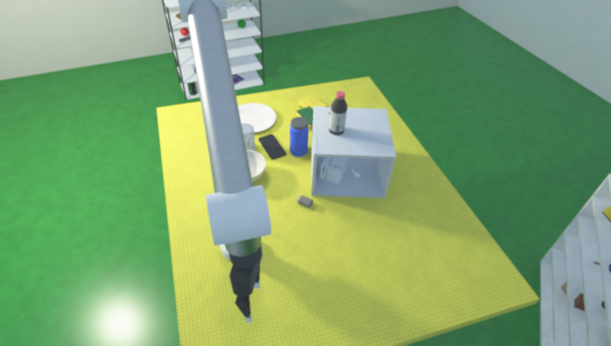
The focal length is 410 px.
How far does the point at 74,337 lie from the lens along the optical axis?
6.015ft

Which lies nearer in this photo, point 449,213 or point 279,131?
point 449,213

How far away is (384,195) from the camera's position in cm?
147.9

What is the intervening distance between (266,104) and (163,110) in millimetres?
457

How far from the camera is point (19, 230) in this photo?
2234 mm

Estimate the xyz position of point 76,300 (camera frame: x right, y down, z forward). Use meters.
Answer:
(-1.098, 0.608, 1.959)

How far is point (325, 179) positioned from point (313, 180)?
112mm

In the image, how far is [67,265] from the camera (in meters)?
2.089

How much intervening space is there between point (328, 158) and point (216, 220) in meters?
0.931

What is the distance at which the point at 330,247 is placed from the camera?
4.367 feet

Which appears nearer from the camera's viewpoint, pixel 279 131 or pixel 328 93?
pixel 279 131

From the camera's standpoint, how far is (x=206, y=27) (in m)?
0.780

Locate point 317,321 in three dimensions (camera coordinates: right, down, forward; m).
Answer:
(0.033, 0.419, 1.153)

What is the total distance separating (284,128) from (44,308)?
55.73 inches

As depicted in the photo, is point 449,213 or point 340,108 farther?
point 449,213

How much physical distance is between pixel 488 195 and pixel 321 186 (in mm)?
1484

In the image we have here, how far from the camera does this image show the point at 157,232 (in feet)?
7.392

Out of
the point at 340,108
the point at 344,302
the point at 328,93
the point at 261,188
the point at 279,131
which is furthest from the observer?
the point at 328,93

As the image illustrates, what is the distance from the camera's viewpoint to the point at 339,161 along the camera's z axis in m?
1.512

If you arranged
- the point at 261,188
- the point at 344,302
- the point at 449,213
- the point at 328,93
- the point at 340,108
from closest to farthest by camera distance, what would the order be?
1. the point at 261,188
2. the point at 344,302
3. the point at 340,108
4. the point at 449,213
5. the point at 328,93

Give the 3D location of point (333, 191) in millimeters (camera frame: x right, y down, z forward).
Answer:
(101, 67, 1491)

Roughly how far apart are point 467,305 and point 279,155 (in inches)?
33.49

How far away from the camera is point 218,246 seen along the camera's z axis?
1.319m
